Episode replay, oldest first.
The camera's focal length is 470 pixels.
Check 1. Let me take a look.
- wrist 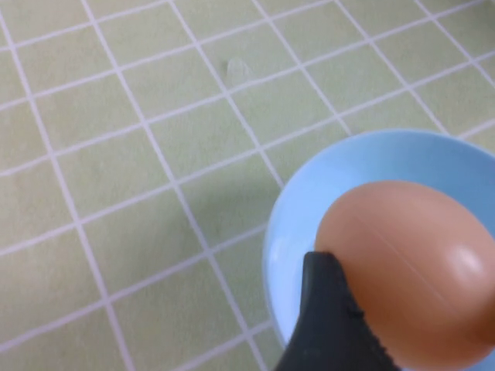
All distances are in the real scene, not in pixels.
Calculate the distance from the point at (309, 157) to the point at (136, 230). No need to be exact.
Measured point to point, the point at (309, 157) and the point at (136, 230) are 9 cm apart.

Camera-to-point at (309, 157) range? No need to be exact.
In camera coordinates, the point at (309, 157) has a depth of 24 cm.

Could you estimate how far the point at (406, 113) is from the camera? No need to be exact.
The estimated depth of the point at (406, 113) from the camera is 26 cm.

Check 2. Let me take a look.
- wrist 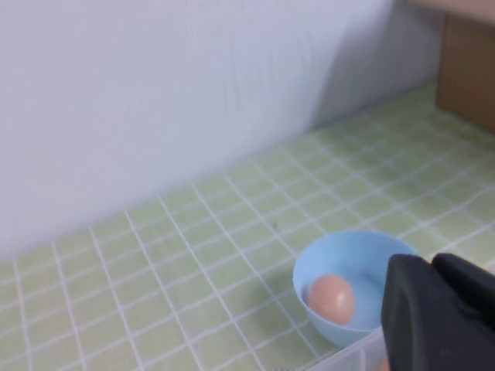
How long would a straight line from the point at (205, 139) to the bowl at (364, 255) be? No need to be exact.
The bowl at (364, 255) lies at a distance from the point at (205, 139) of about 29 cm.

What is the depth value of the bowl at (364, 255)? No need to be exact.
The bowl at (364, 255) sits 47 cm from the camera.

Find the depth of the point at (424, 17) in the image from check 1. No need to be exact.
The distance from the camera to the point at (424, 17) in the image from check 1 is 30 cm.

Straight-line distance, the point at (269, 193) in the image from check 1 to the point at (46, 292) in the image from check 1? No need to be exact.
Straight-line distance, the point at (269, 193) in the image from check 1 to the point at (46, 292) in the image from check 1: 11 cm.

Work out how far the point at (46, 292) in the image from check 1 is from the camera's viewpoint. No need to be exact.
The point at (46, 292) in the image from check 1 sits 20 cm from the camera.

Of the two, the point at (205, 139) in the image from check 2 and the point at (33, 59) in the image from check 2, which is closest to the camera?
Comparing the point at (205, 139) in the image from check 2 and the point at (33, 59) in the image from check 2, the smaller distance from the camera belongs to the point at (33, 59) in the image from check 2.

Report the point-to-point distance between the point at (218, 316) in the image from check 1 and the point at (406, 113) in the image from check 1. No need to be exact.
The straight-line distance between the point at (218, 316) in the image from check 1 and the point at (406, 113) in the image from check 1 is 15 cm.

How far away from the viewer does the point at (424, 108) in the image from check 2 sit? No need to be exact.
The distance from the camera to the point at (424, 108) in the image from check 2 is 75 cm.

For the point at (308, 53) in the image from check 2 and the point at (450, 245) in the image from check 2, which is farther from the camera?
As for the point at (308, 53) in the image from check 2 and the point at (450, 245) in the image from check 2, the farther away is the point at (308, 53) in the image from check 2.

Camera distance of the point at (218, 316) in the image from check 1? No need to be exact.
The distance between the lens and the point at (218, 316) in the image from check 1 is 20 cm.

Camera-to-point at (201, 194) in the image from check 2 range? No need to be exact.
Looking through the camera, the point at (201, 194) in the image from check 2 is about 64 cm away.

